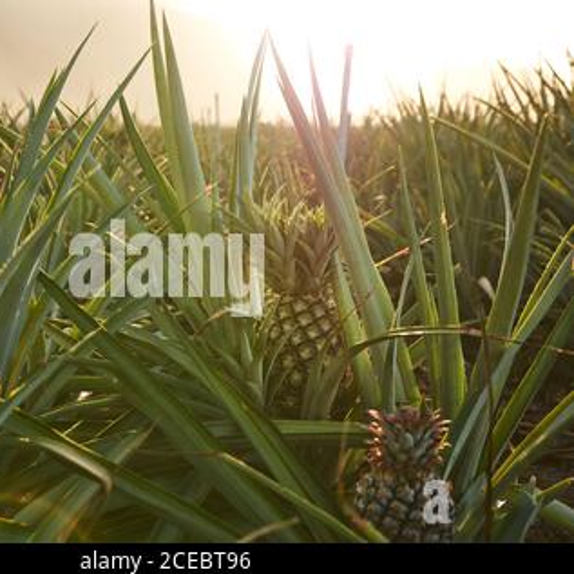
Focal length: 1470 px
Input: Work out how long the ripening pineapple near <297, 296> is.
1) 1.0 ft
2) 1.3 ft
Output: 1
